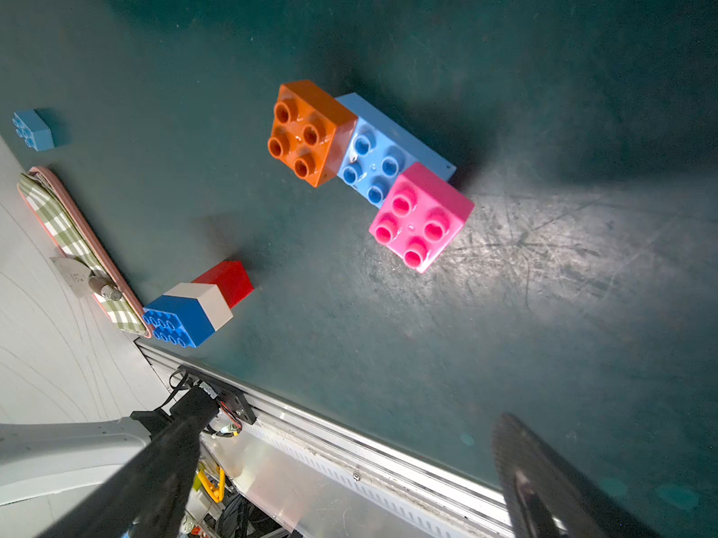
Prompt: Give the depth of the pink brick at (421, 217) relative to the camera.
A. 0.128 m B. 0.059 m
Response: A.

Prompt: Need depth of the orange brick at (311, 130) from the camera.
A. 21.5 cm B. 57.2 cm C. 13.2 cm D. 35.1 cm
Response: C.

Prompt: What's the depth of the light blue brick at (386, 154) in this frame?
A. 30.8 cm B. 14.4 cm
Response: B.

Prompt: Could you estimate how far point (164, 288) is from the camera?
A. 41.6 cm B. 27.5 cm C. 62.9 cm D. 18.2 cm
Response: A.

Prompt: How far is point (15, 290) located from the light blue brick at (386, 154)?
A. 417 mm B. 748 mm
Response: B.

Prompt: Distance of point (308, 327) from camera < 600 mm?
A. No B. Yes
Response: B.

